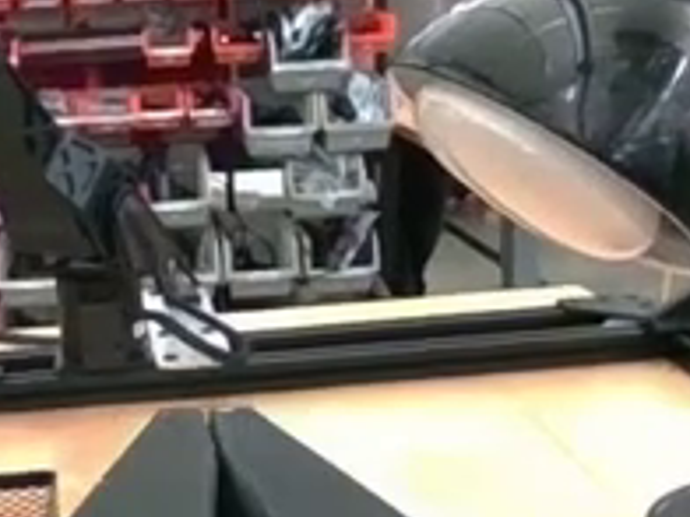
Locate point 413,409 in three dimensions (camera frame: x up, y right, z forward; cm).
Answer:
(-9.1, 3.7, 71.3)

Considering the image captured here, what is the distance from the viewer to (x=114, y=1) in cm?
219.8

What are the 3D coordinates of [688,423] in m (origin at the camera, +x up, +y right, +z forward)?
(-0.093, 0.185, 0.697)

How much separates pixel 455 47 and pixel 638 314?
461mm

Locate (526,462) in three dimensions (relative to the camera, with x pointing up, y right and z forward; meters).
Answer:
(-0.108, 0.091, 0.641)

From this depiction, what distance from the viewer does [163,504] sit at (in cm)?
8.0

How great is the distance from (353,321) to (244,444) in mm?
734

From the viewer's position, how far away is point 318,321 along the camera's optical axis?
831 millimetres

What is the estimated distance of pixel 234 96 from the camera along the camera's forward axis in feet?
7.386

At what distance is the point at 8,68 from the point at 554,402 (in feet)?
1.244

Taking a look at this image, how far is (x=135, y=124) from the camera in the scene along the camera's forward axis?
2.180 meters

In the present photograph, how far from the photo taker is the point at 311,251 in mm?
2381

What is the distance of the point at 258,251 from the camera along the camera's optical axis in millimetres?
2346

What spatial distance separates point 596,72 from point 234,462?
32.2 centimetres

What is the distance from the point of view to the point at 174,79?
2253mm

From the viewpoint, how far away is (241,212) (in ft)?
7.448

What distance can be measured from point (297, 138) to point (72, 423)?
5.272 ft

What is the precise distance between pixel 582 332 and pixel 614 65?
43.1cm
